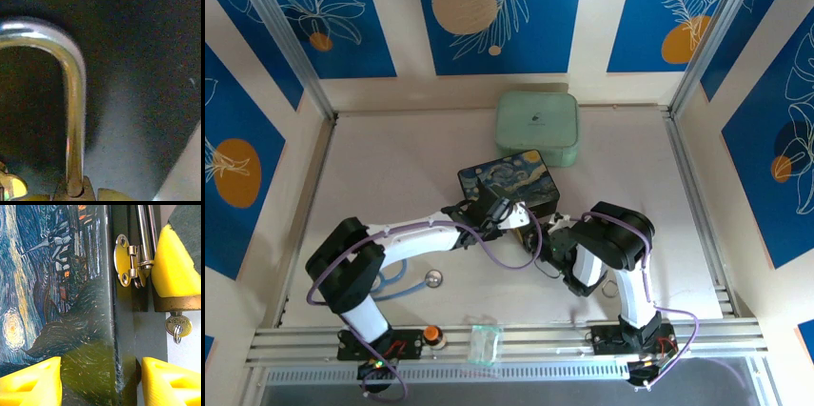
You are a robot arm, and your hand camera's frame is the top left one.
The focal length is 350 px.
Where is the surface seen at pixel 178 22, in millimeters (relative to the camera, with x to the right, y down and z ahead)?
(16, -16, 70)

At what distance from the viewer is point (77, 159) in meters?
0.08

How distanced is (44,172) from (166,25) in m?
0.05

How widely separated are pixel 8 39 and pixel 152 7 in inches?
1.11

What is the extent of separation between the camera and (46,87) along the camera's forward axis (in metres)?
0.08

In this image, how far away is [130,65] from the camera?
0.08m

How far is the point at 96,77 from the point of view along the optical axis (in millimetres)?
77

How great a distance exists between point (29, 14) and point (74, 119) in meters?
0.02

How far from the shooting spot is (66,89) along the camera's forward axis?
0.231 feet

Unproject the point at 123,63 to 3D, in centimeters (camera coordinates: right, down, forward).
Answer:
(0.5, -0.8, 7.5)

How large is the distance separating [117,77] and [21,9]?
0.03 m

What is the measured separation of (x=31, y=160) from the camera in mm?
92

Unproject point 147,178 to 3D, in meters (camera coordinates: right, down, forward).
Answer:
(0.014, 0.023, 0.106)

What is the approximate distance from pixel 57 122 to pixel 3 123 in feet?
0.04

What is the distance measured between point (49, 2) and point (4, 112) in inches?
1.18

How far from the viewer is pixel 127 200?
0.09 meters

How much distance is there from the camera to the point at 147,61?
76 mm

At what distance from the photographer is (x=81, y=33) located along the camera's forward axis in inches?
2.69
